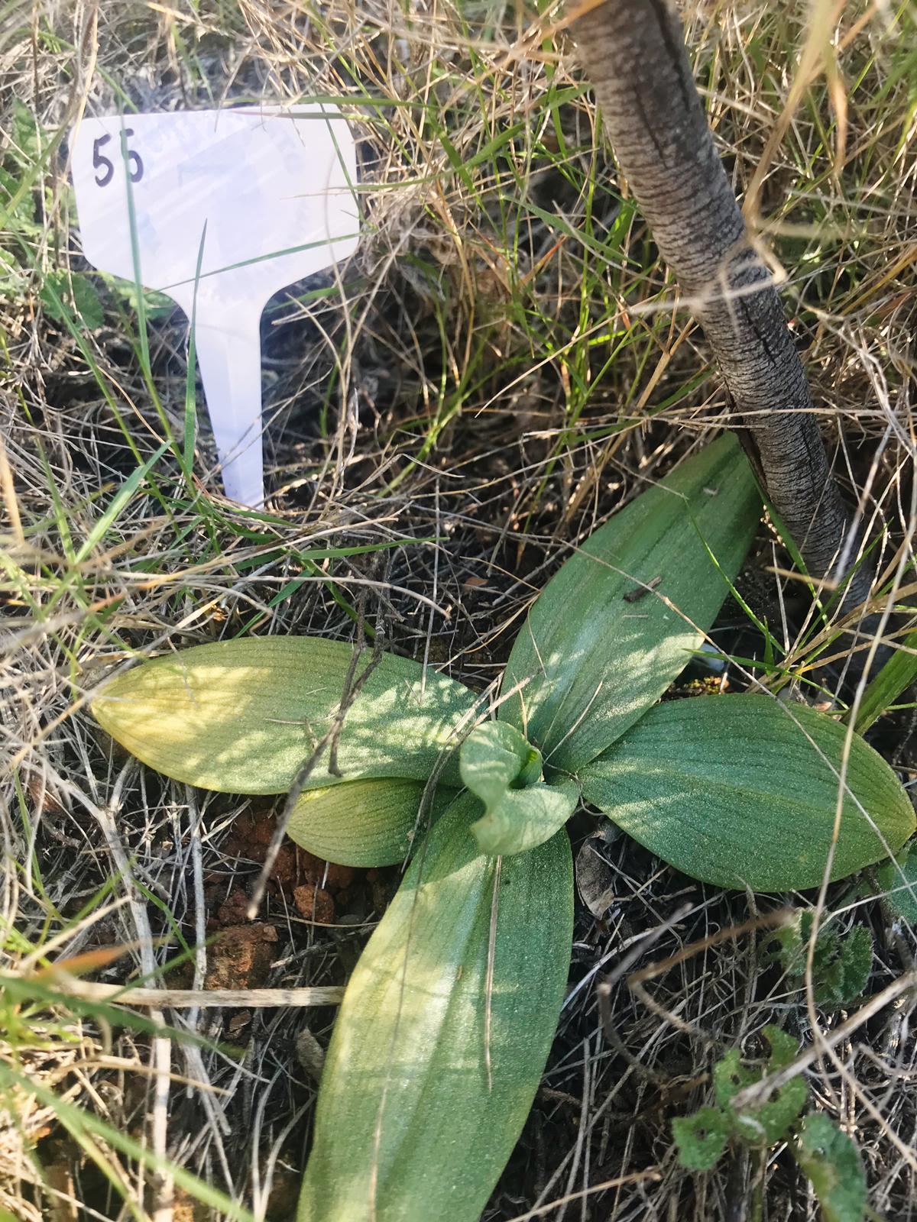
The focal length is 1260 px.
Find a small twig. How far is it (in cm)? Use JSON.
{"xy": [199, 995], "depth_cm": 23.1}
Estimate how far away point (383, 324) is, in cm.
31.8
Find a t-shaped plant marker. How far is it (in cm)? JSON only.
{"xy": [241, 240], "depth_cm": 28.0}
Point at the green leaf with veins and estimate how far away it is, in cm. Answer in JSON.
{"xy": [284, 714], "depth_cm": 25.2}
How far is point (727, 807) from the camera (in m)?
0.24
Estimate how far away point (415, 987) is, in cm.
23.1
